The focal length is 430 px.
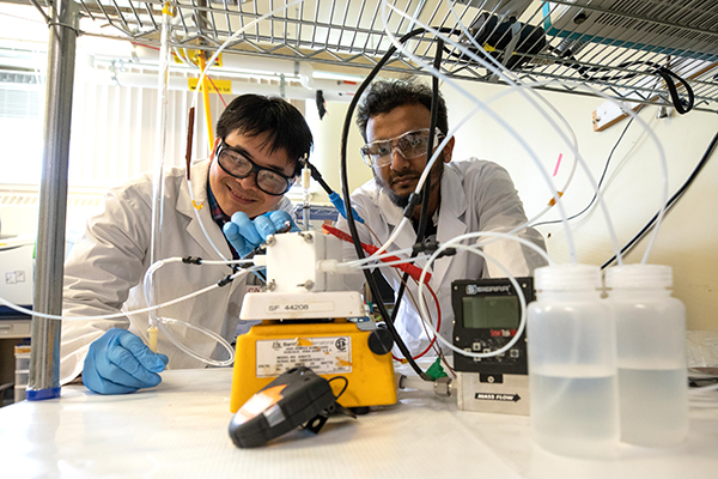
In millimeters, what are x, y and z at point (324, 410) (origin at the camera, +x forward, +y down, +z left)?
(532, 212, 42)

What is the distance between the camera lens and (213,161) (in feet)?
4.75

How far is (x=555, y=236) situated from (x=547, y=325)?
4.83 feet

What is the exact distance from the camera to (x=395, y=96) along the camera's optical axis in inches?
67.5

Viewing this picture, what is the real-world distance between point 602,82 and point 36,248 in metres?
1.26

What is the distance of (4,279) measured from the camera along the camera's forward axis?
2094 millimetres

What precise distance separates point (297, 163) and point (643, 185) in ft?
3.69

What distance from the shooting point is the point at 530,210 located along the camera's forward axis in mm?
2006

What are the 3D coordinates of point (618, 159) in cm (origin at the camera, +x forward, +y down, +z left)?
(147, -27, -89)

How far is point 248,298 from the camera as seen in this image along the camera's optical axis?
645 millimetres

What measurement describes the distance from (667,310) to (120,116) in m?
3.49

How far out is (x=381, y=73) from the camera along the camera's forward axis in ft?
8.25

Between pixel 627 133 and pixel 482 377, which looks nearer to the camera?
pixel 482 377

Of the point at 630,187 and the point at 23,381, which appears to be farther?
the point at 23,381

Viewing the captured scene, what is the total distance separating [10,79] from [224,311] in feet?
9.06

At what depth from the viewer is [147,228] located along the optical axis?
4.62 ft

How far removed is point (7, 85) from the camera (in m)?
2.85

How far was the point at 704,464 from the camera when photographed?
16.8 inches

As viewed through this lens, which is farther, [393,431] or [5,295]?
[5,295]

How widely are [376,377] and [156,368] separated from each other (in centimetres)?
45

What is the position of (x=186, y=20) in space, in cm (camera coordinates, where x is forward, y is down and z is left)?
(92, -47, 37)

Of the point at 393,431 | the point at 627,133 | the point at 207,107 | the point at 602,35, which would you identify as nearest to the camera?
the point at 393,431

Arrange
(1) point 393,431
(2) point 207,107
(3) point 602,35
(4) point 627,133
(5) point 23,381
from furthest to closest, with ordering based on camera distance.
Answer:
(5) point 23,381, (4) point 627,133, (2) point 207,107, (3) point 602,35, (1) point 393,431
